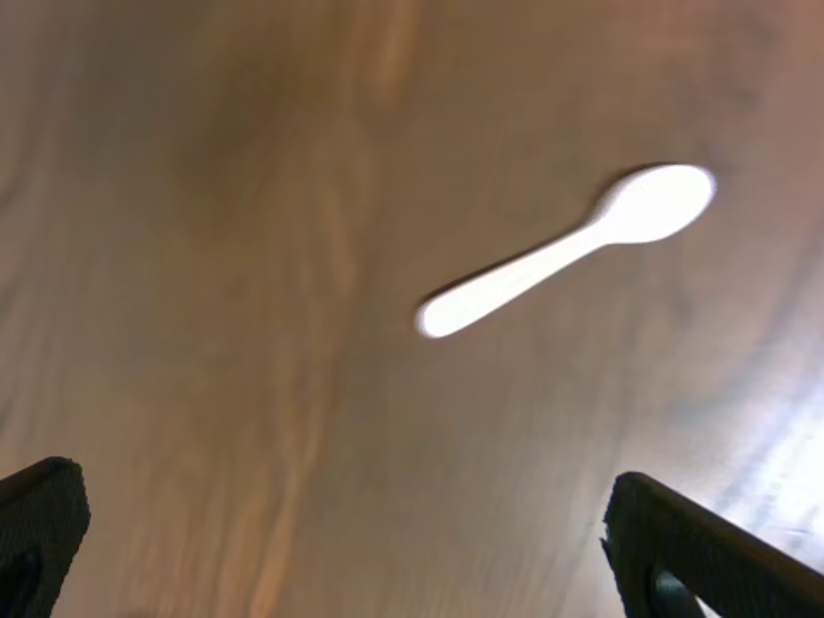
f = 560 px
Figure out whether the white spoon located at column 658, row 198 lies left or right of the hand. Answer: right
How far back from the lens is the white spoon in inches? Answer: 11.1 inches
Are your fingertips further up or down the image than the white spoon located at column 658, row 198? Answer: down
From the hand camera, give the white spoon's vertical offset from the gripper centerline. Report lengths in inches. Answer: 0.2 inches up
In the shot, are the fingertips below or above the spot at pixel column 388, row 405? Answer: below
